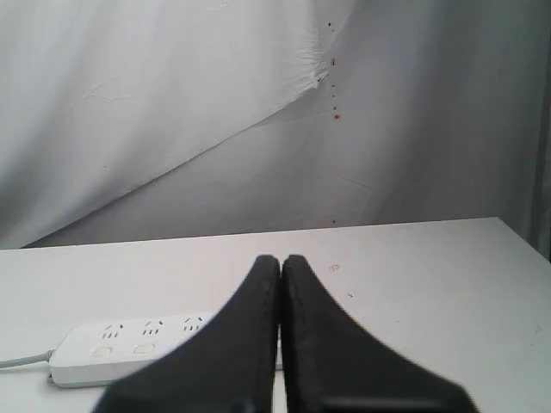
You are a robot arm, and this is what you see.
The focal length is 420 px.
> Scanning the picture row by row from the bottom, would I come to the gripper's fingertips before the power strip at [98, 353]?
no
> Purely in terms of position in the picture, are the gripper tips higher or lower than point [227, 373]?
higher
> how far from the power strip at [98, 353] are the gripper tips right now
0.36 meters
